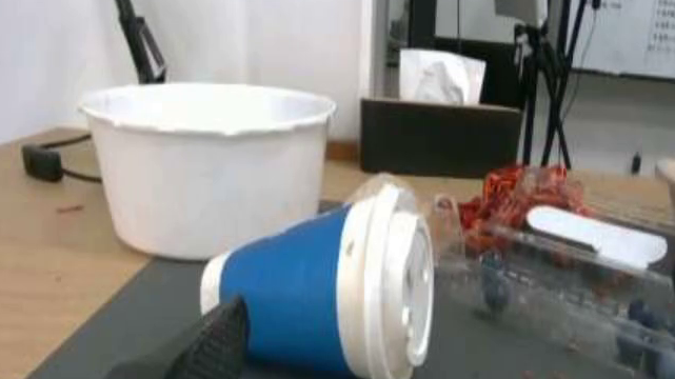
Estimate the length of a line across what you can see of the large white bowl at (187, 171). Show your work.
Physical size: about 18.2 cm
Edge pixels: (100, 171), (322, 171)
Size in the image = 322 - 100 = 222 px
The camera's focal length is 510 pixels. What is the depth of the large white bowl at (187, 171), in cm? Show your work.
Depth = focal length * physical size / size in the image = 510 * 18.2 / 222 = 41.8 cm
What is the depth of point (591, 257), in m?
0.413
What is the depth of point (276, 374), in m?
0.304
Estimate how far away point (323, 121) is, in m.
0.458
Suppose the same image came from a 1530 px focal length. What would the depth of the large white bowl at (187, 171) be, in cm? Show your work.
Depth = focal length * physical size / size in the image = 1530 * 18.2 / 222 = 125.4 cm
